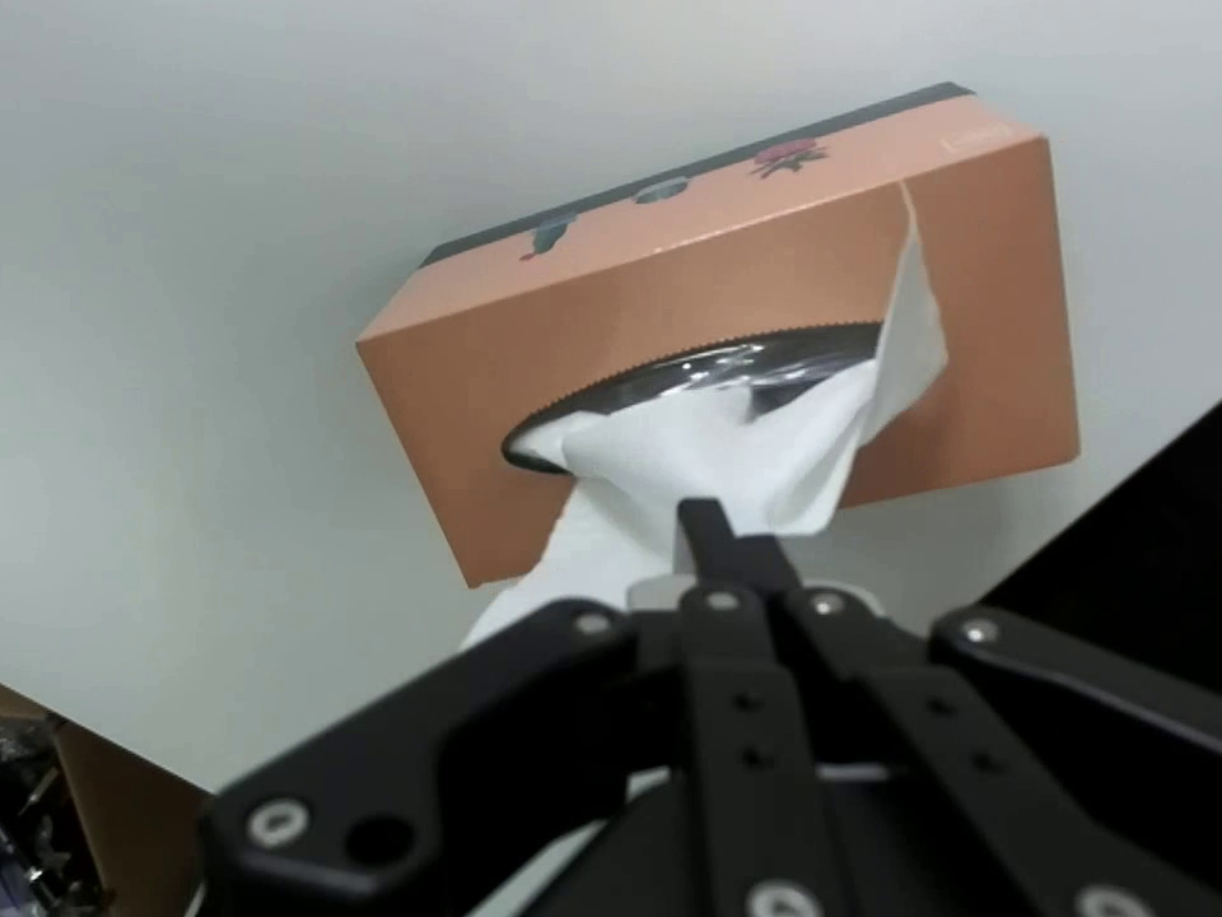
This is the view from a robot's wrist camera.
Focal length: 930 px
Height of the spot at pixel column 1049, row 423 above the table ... 12.9 centimetres
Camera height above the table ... 43.1 centimetres
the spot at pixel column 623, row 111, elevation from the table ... 0.0 centimetres
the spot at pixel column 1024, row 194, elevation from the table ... 12.7 centimetres
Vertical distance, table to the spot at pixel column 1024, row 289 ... 12.8 centimetres
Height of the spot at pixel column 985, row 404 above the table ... 12.8 centimetres
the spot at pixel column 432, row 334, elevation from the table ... 12.6 centimetres
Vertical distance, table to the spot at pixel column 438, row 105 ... 0.0 centimetres
